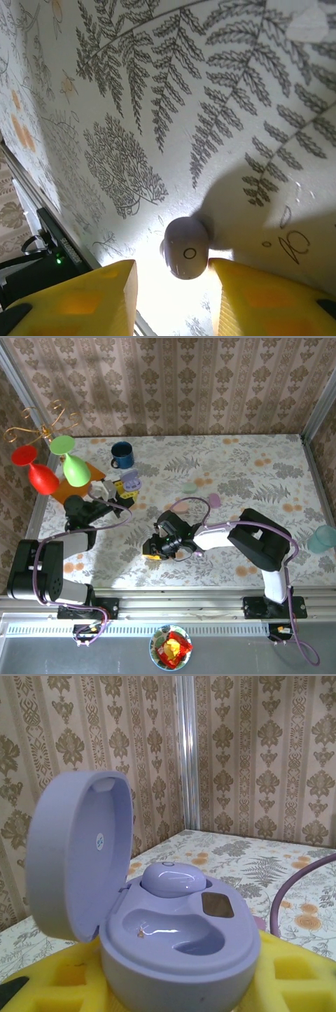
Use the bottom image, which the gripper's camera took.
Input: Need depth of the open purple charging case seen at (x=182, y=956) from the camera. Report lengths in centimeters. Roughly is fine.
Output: 5 centimetres
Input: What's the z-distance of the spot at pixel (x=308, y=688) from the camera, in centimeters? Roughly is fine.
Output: 66 centimetres
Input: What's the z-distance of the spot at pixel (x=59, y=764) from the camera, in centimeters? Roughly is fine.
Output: 55 centimetres
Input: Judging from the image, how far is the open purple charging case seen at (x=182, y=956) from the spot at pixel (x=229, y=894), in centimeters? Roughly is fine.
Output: 4 centimetres
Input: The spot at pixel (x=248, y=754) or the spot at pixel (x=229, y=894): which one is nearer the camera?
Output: The spot at pixel (x=229, y=894)
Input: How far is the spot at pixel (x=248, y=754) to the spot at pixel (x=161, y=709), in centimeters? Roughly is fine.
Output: 28 centimetres
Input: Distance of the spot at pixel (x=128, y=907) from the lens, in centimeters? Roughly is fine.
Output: 7 centimetres
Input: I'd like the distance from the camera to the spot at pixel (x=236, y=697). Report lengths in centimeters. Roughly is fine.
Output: 76 centimetres
